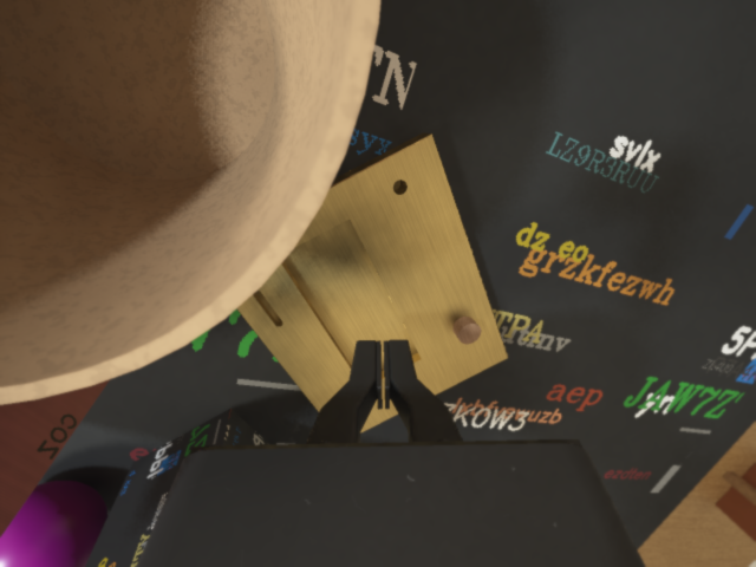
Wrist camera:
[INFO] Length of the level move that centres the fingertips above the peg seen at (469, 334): 60 mm
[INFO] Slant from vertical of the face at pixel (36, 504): 2°
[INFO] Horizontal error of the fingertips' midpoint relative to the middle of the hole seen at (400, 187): 66 mm
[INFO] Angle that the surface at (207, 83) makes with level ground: 0°
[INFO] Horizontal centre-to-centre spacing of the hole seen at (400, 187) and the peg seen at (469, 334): 91 mm
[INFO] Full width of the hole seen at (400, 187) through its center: 7 mm
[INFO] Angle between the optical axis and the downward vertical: 28°
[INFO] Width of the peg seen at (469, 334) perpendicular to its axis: 14 mm
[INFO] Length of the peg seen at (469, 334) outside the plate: 8 mm
